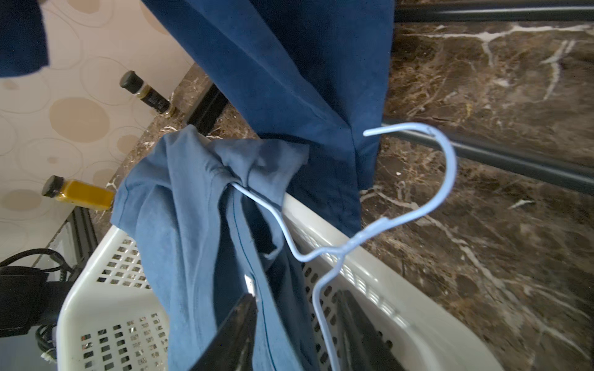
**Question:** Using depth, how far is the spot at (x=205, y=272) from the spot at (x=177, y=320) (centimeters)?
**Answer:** 4.9

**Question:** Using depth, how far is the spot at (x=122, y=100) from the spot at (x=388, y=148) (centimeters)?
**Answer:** 66.7

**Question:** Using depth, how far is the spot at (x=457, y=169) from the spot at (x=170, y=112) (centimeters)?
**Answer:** 58.4

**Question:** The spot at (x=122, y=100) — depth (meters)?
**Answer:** 0.550

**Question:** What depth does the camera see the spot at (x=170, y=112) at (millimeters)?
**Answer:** 512

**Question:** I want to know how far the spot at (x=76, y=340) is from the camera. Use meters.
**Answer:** 0.227

